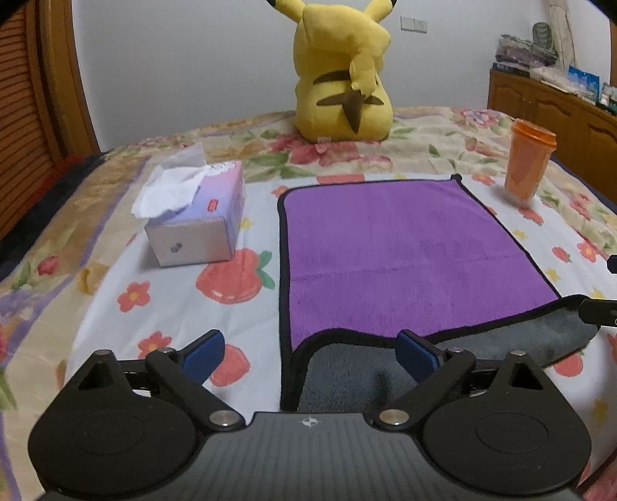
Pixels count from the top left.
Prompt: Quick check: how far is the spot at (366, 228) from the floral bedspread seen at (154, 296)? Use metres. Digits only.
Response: 0.243

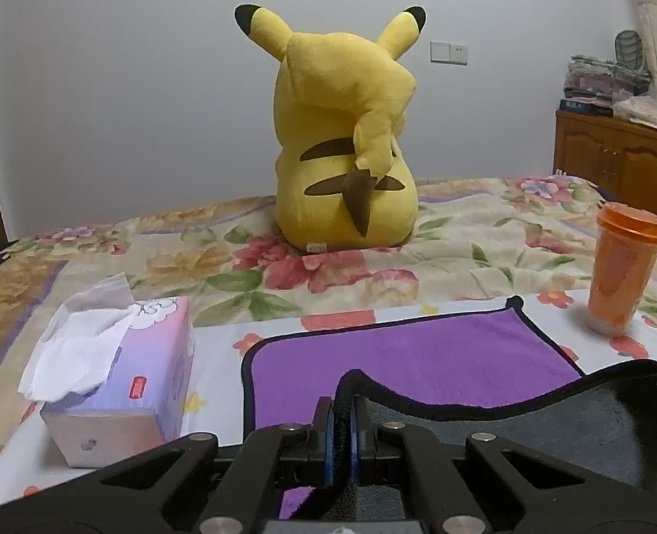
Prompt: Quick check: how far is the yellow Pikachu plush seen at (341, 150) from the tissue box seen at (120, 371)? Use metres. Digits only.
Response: 0.460

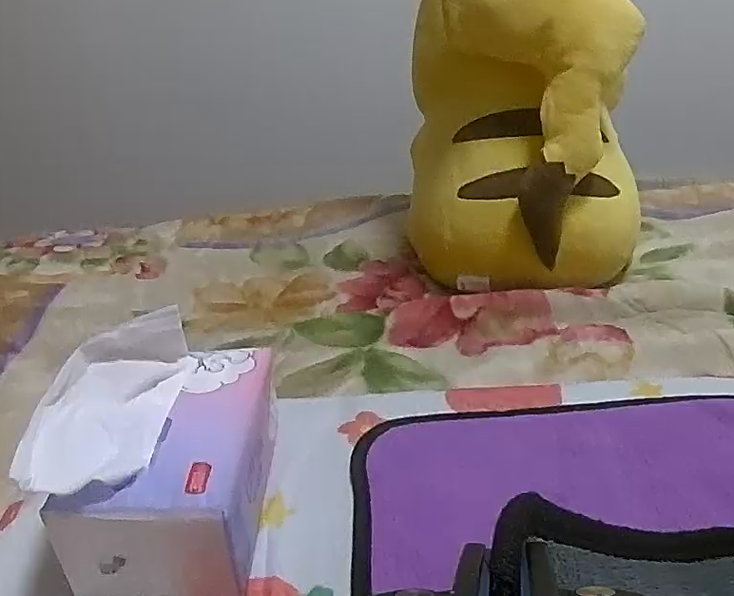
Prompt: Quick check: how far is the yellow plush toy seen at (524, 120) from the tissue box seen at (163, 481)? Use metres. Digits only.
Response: 0.480

